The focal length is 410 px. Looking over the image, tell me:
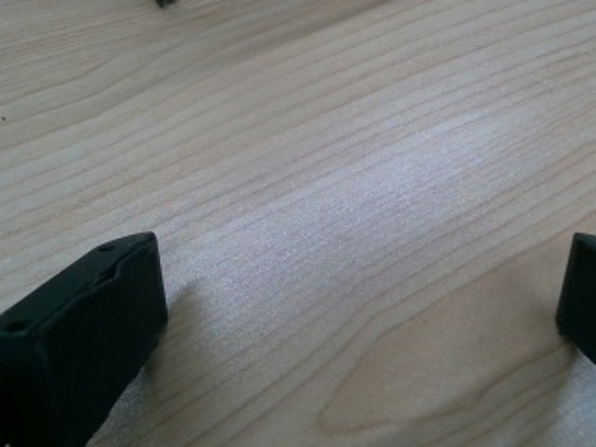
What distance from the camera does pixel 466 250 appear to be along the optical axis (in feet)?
0.34

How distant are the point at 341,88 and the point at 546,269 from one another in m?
0.08

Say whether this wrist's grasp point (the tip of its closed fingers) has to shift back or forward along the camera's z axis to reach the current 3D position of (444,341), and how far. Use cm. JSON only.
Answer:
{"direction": "back", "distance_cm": 1.8}

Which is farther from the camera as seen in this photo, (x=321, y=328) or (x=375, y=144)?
(x=375, y=144)

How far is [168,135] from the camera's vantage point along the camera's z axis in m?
0.12

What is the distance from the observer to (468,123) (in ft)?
0.40

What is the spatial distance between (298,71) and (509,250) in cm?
8.6

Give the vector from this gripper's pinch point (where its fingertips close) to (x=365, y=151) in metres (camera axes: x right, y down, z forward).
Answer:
(0.004, -0.029, 0.006)

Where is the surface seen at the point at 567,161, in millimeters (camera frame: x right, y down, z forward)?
(80, -19, 115)

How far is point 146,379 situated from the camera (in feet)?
0.31

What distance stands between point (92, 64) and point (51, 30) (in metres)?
0.03

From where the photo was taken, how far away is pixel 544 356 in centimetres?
9.2

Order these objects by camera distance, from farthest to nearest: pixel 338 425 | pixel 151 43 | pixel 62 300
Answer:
1. pixel 151 43
2. pixel 338 425
3. pixel 62 300

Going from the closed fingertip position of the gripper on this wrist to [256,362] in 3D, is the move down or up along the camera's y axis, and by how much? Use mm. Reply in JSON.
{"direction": "down", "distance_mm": 25}

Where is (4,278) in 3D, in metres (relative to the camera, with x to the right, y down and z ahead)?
(-0.075, 0.014, 0.107)

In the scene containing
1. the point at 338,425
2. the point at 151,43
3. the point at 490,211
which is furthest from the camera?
the point at 151,43

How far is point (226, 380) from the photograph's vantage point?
0.09m

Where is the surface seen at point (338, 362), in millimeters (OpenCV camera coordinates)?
(9, 32, 94)

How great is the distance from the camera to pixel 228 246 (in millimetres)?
108

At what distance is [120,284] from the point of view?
0.238 ft

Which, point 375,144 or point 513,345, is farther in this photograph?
point 375,144

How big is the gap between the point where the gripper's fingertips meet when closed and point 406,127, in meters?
0.04

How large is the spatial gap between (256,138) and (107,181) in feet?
0.14

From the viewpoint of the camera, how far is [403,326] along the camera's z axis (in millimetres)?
97

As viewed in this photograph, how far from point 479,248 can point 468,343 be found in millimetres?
25

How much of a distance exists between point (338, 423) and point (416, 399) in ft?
0.06
